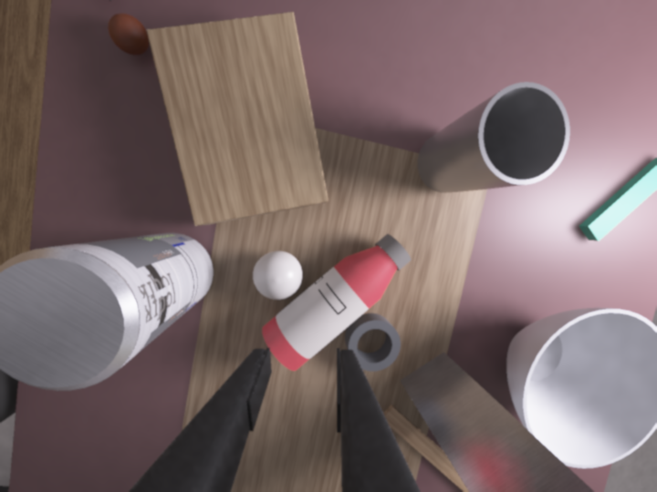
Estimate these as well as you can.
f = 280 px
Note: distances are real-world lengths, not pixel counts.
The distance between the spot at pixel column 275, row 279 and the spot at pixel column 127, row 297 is 10.0 cm.
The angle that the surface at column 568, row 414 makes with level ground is 56 degrees.
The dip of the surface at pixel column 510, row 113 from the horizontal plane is 89 degrees.
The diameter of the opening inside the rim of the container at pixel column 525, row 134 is 5.4 cm.
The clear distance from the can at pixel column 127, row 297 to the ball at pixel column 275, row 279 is 3.6 cm.
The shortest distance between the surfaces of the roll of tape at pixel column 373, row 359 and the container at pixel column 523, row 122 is 12.6 cm.
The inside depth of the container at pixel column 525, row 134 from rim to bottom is 8.6 cm.
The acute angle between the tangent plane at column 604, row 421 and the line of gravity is 27 degrees.
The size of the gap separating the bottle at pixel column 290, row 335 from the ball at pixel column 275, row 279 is 0.5 cm.
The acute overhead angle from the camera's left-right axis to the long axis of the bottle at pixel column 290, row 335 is 40 degrees.
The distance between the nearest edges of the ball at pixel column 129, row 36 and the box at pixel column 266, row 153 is 1.2 cm.
